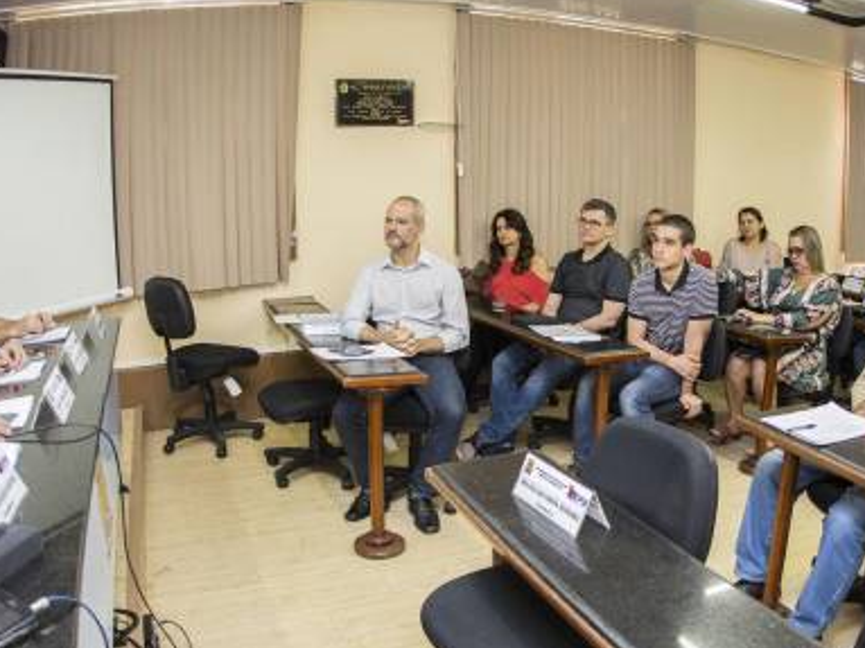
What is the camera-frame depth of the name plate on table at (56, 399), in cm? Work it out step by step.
Edges: (58, 367), (65, 424)
Real span across the view ≈ 18.4 cm
Span in the image = √((65 - 58)² + (424 - 367)²) = 57 px
Focal length ≈ 860 px
Distance from the camera = focal length × real span / span in the image = 860 × 18.4 / 57 = 277.6 cm
